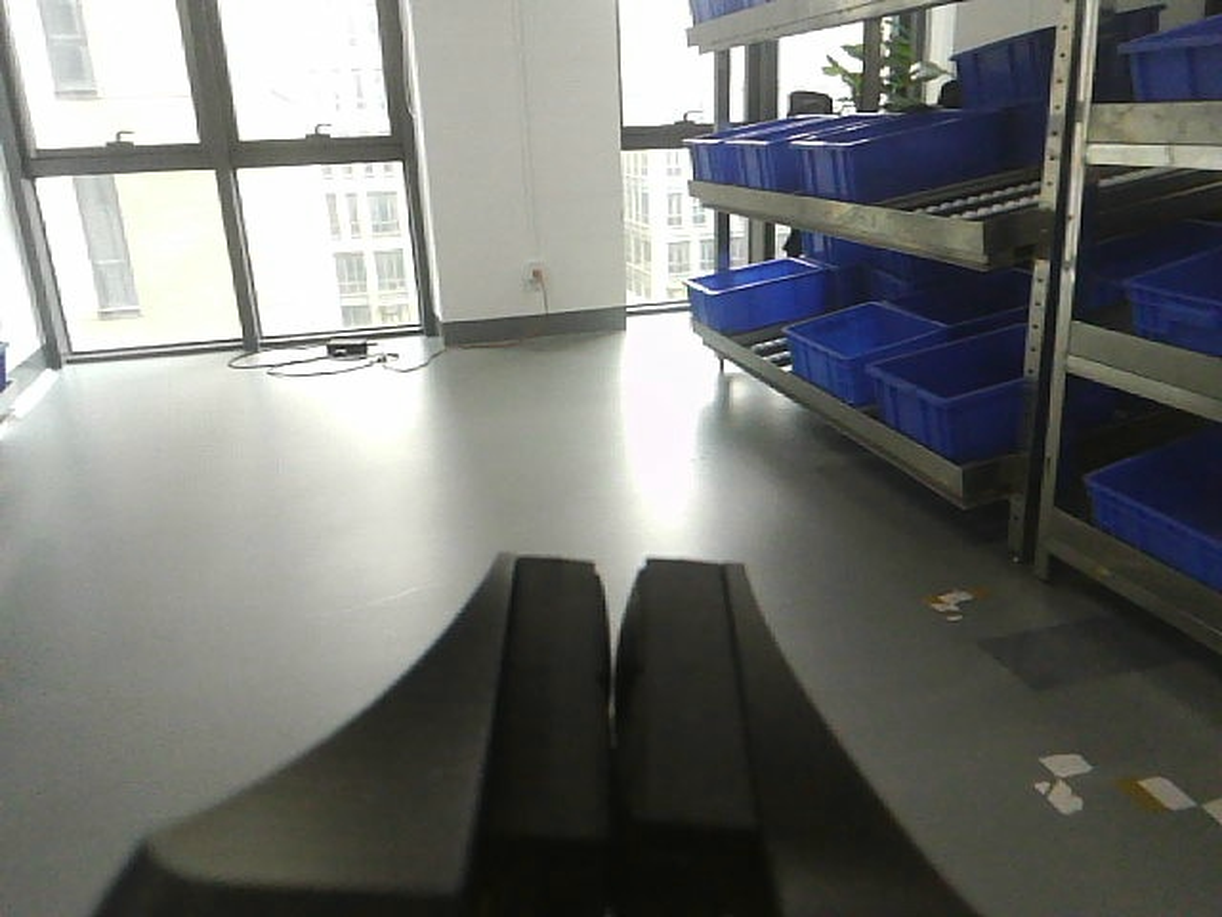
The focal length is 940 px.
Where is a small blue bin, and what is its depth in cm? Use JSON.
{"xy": [951, 421], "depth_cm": 204.1}
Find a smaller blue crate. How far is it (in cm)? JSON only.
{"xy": [829, 367], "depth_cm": 256.6}
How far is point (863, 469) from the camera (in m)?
2.570
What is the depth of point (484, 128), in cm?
395.0
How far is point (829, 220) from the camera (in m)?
2.481
